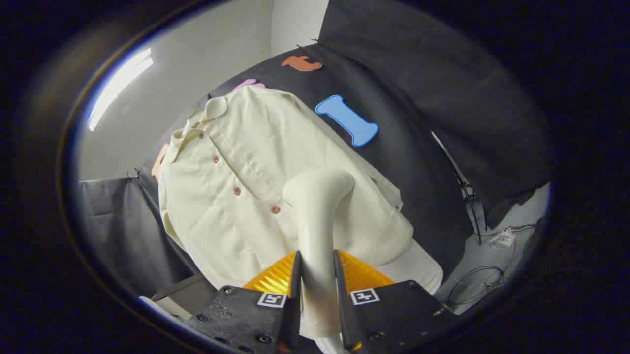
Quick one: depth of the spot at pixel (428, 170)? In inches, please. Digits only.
22.7
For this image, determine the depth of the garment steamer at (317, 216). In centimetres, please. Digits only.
15.3
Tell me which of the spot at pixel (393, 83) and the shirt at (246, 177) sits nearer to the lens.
shirt at (246, 177)
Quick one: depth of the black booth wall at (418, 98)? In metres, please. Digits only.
0.578
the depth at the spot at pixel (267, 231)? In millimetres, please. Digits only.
229
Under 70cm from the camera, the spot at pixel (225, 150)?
yes
